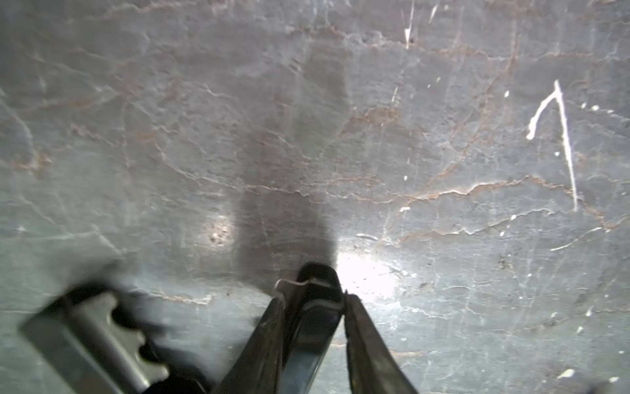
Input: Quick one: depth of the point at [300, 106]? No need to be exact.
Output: 9 cm.
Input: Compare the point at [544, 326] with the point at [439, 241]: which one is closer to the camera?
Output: The point at [439, 241].
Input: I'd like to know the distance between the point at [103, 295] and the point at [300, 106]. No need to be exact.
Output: 11 cm.
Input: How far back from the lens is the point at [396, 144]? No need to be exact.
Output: 10 cm.
